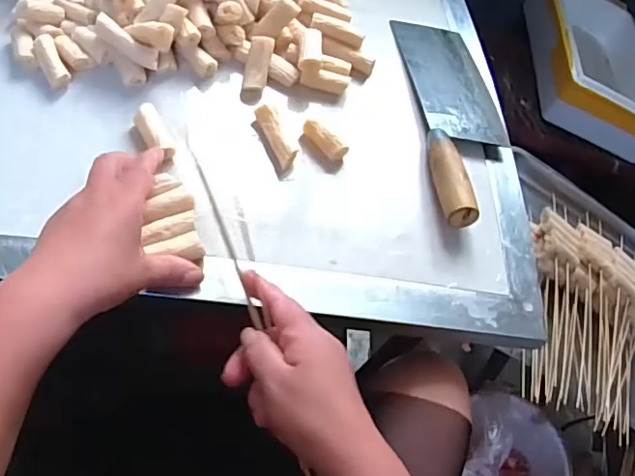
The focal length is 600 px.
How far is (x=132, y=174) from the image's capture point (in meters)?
0.406

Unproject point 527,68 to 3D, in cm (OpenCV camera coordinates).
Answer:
(41.0, -32.6, 105.9)

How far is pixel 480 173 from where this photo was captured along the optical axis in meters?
0.578

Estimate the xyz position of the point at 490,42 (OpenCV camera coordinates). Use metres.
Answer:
(0.339, -0.371, 1.060)

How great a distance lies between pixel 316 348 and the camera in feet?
1.240

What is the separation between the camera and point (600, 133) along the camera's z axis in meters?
0.987

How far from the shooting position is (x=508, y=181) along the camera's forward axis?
0.588 m

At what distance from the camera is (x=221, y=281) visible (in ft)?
1.491

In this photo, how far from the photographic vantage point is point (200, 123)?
52.2 centimetres

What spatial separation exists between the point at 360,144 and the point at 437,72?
0.141 meters

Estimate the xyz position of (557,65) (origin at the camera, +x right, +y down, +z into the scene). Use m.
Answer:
(0.443, -0.314, 0.982)

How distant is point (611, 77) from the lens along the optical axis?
1.141m

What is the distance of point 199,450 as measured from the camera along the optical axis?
98.7 centimetres

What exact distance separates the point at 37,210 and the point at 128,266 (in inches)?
5.26
